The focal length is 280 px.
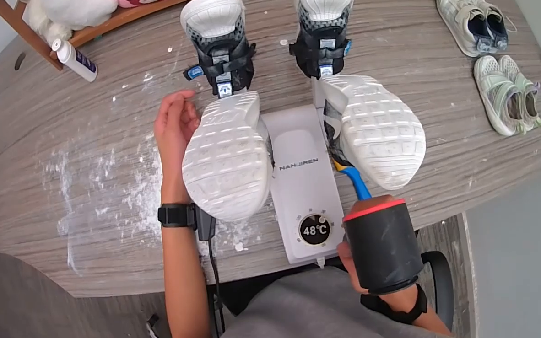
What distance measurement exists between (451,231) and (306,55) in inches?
52.33

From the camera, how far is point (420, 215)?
0.438 metres

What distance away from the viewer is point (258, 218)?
45.3cm

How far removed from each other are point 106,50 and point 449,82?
75.1 centimetres

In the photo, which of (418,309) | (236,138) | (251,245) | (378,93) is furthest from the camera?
(251,245)

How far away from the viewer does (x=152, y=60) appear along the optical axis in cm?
50.6

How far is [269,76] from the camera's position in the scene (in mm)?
486

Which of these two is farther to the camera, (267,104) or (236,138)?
(267,104)

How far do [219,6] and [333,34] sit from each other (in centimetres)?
14.0

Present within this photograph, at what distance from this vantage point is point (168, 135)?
15.64 inches

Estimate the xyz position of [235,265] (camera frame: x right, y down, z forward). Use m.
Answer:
(-0.060, 0.161, 0.450)

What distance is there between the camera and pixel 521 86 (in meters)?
0.394

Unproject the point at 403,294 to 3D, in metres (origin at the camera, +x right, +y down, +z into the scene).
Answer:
(0.178, 0.177, 0.328)

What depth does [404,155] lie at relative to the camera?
0.689 feet

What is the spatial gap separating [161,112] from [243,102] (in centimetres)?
19.3

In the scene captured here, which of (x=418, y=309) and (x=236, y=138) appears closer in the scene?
(x=236, y=138)

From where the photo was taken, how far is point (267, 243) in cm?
44.8

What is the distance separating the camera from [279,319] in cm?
38.2

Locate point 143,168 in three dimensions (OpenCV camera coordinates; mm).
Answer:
(-234, 0, 478)

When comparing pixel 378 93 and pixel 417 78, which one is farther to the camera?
pixel 417 78

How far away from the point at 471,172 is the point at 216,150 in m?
0.478

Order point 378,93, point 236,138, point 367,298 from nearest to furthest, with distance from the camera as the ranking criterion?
point 236,138, point 378,93, point 367,298

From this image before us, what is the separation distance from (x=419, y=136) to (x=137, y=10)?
1.823ft
